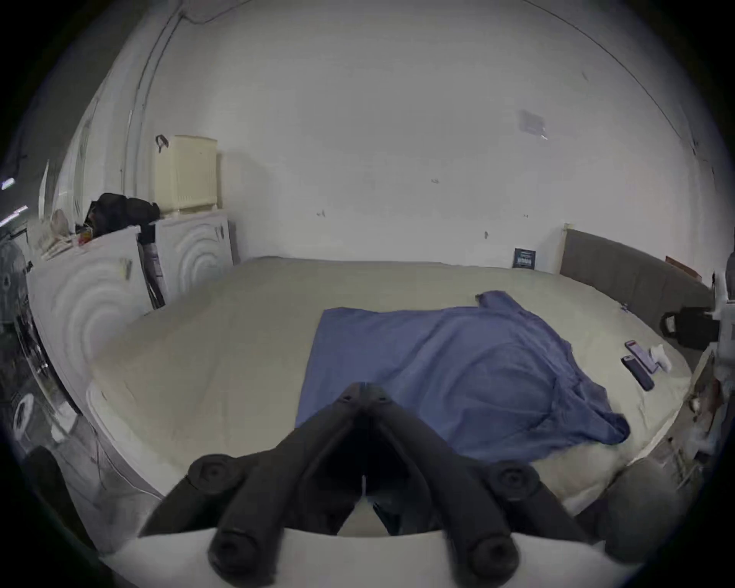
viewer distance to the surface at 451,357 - 40.7 cm
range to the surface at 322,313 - 58.9 cm
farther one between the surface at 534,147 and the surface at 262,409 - the surface at 534,147
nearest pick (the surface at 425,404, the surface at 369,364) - the surface at 425,404
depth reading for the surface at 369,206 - 114.8 cm
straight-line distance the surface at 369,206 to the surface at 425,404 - 107.4 cm
